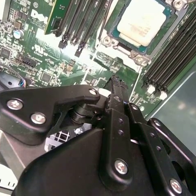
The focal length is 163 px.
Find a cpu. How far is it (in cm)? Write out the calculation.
Location: (143, 24)
Edges: (125, 11), (158, 30)
Apparent size = √((158 - 125)² + (30 - 11)²) = 38 px
Actual size ≈ 4.2 cm
Depth = focal length · actual size / apparent size = 163 · 4.2 / 38 = 18.0 cm
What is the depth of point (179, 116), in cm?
19.7
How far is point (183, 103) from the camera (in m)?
0.201
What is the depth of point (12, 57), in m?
0.211
